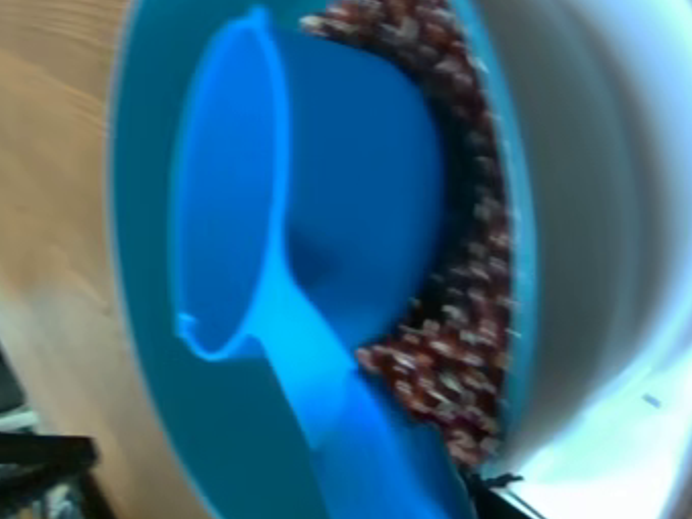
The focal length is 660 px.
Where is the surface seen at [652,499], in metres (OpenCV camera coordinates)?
(0.075, 0.061, 0.180)

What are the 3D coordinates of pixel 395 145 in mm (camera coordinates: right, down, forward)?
(11, -27, 159)

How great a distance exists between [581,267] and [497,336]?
56 millimetres

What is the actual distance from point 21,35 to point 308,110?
62.5 cm

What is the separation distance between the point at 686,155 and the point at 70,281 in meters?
0.567

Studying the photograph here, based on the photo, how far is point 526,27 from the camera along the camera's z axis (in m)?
0.117

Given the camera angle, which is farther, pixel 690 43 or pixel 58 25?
pixel 58 25

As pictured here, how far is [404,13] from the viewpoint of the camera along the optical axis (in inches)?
7.09

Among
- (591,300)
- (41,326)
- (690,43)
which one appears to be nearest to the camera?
(591,300)

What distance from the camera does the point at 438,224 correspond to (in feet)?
0.567

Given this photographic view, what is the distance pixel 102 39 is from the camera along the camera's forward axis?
1.544 feet

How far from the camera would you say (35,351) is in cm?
74.7

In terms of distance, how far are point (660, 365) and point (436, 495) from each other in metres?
0.099

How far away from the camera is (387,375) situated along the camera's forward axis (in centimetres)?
19.1

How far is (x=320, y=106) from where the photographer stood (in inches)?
5.71

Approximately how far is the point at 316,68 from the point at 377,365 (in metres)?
0.086

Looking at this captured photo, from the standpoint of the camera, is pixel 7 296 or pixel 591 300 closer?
pixel 591 300

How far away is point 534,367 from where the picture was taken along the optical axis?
103 mm

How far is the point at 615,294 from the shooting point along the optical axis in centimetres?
12.9

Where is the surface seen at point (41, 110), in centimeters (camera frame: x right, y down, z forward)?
(-29.7, -14.7, 60.9)

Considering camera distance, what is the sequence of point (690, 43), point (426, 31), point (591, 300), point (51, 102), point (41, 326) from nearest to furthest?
1. point (591, 300)
2. point (690, 43)
3. point (426, 31)
4. point (51, 102)
5. point (41, 326)

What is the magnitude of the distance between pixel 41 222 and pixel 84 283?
0.443 feet

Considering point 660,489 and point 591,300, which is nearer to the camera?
point 591,300
